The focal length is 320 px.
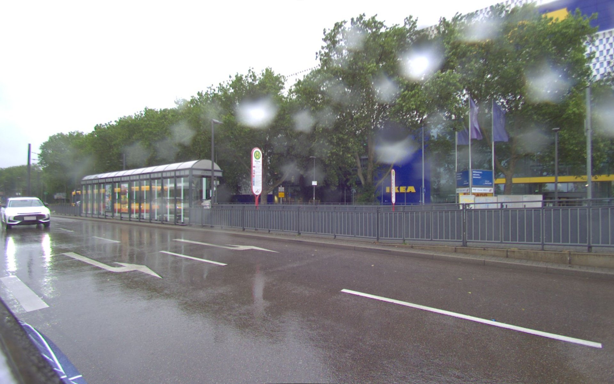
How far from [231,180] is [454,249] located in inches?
1809

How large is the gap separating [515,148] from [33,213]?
131ft

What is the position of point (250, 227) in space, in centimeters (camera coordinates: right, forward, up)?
(-192, 1194, -132)

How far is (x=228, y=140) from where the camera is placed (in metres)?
41.7

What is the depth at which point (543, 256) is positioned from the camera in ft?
20.1

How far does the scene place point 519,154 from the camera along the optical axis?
36284 mm

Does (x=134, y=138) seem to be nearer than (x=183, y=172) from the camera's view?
No

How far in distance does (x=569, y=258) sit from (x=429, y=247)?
8.32 ft

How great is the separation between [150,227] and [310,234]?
9721 millimetres

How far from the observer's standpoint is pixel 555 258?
19.7 feet

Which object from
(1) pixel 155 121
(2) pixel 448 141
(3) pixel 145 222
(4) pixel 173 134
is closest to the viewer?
(3) pixel 145 222

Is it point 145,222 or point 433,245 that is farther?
point 145,222

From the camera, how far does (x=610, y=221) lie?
224 inches

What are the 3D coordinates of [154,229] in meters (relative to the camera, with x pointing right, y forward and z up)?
(-7.13, 15.45, -1.83)

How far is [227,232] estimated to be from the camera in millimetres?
12219

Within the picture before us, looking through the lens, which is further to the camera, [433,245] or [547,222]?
[433,245]

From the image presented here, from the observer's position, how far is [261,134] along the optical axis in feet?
129

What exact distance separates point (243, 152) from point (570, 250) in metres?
47.5

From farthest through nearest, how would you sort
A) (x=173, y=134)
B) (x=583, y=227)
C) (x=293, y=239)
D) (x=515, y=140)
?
(x=173, y=134)
(x=515, y=140)
(x=293, y=239)
(x=583, y=227)

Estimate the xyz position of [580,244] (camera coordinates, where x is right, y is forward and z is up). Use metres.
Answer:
(5.15, 5.90, -0.97)

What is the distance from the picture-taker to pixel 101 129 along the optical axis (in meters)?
60.1

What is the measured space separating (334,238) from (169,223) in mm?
10166

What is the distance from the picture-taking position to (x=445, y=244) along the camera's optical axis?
24.9ft
